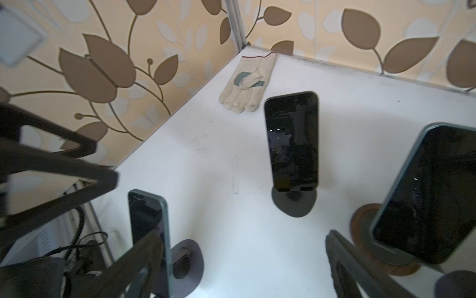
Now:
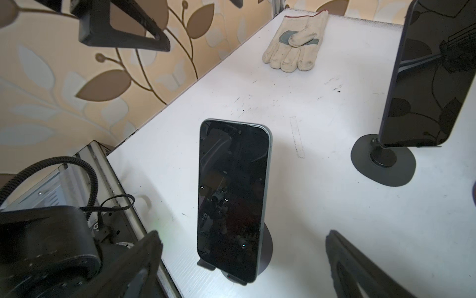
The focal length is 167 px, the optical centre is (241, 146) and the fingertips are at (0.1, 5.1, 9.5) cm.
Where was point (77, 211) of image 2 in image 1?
[53, 261]
